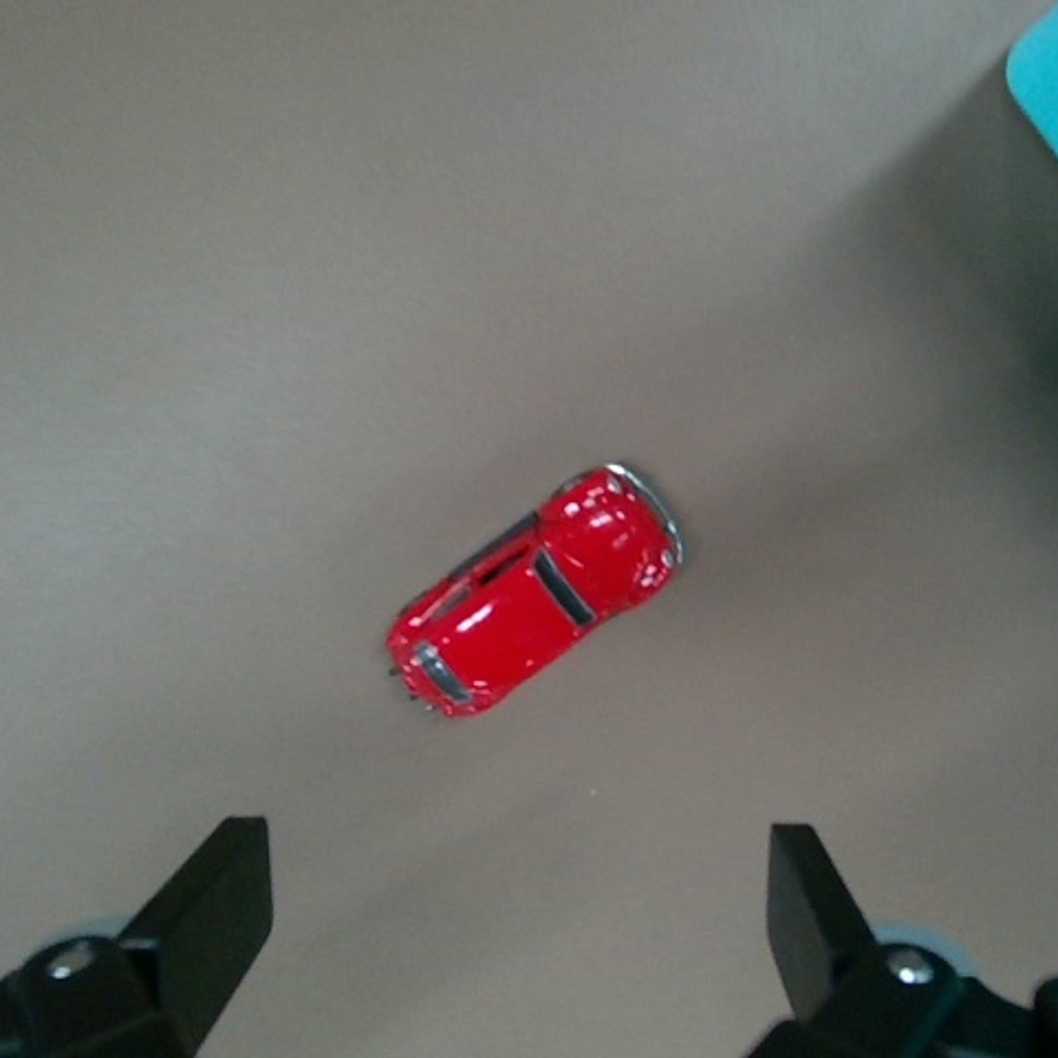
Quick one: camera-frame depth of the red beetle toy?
roughly 282 mm
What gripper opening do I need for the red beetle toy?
roughly 45 mm
